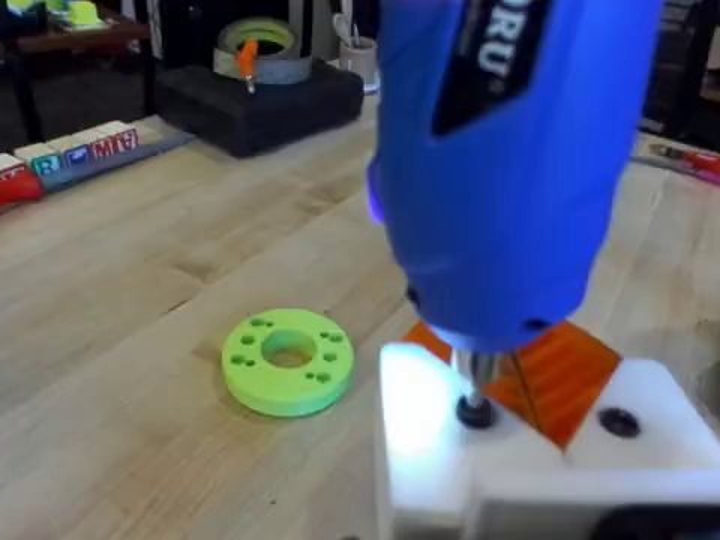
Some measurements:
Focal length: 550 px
Question: Camera-wise, the strip @ (71, 155) or the counter @ (105, 300), which is closer? Answer in a sentence.
Answer: The counter is nearer.

Question: Camera-to-pixel (104, 138) range in inches? Answer in a sentence.
Answer: Pixel (104, 138) sits about 23.2 inches away.

Question: Tell me if pixel (170, 273) is farther away than pixel (269, 405).
Answer: yes

Question: How far off is pixel (302, 503) from whoever took this picture in inches? Tell me briefly.
Answer: Somewhere near 11.9 inches.

